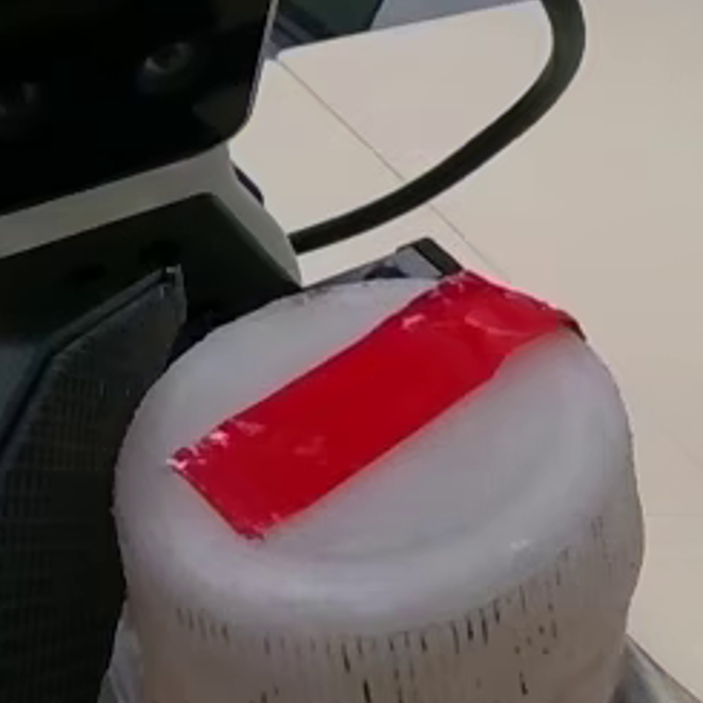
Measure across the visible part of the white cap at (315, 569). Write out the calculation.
Physical size ≈ 3.9 cm
Edges: (130, 595), (642, 526)
Size in pixels = sqrt((642 - 130)^2 + (595 - 526)^2) = 517 px
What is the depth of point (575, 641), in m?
0.08
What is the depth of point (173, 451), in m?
0.09
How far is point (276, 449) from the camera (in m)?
0.09
